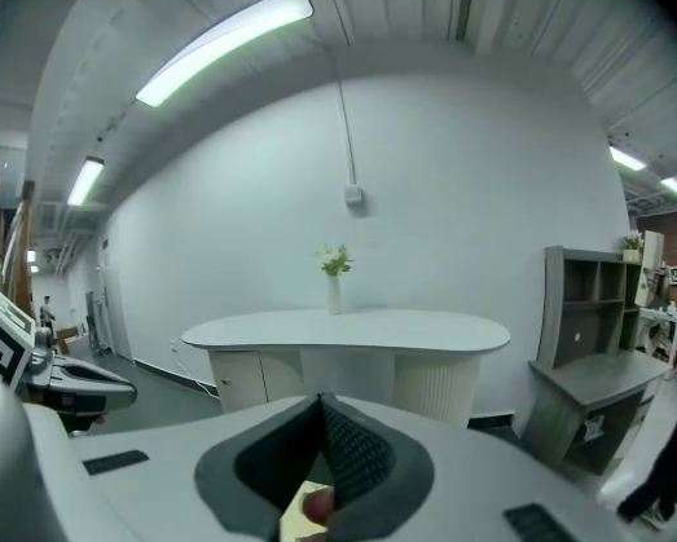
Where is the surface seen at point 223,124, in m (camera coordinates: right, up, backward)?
(-0.805, 1.091, -1.141)

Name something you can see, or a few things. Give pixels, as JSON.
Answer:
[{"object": "stool", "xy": [294, 541]}]

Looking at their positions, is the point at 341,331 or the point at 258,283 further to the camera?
the point at 258,283

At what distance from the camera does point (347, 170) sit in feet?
3.097

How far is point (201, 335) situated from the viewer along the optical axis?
0.569 meters

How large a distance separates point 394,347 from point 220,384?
23.68 inches

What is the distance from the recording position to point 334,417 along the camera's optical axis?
0.277ft

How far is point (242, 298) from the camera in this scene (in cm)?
110.6

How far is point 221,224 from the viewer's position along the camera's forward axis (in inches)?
44.88

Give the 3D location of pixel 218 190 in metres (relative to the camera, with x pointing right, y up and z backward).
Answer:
(-0.789, 0.557, -1.148)

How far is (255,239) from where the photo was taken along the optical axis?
1.077m

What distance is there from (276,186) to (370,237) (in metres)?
0.599

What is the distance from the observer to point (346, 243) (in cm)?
95.1

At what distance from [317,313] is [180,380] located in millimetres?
1632

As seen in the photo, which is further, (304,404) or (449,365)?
(449,365)

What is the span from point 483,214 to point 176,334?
224.2cm

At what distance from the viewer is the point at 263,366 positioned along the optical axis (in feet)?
1.872

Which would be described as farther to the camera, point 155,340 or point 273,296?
point 155,340
